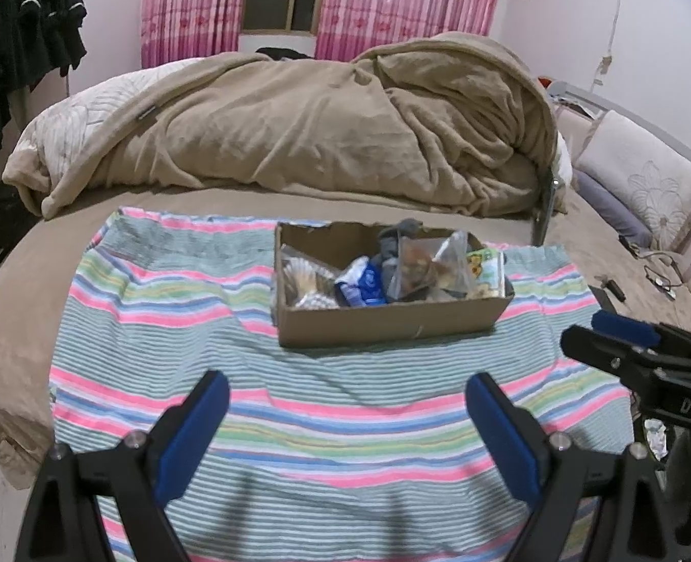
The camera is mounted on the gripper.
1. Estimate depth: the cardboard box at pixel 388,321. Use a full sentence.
The cardboard box at pixel 388,321 has a depth from the camera of 0.289 m.
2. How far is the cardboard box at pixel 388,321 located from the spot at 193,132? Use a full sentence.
The distance from the cardboard box at pixel 388,321 to the spot at 193,132 is 0.471 m.
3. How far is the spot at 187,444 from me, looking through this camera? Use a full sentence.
The camera's distance to the spot at 187,444 comes out to 0.074 m.
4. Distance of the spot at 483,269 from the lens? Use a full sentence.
Relative to the camera, the spot at 483,269 sits at a depth of 0.331 m.
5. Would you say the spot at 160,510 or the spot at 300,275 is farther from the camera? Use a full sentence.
Ranking the spot at 160,510 and the spot at 300,275 by depth, the farther comes out as the spot at 300,275.
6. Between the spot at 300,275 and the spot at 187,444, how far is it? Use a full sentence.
As the crow flies, the spot at 187,444 to the spot at 300,275 is 0.242 m.
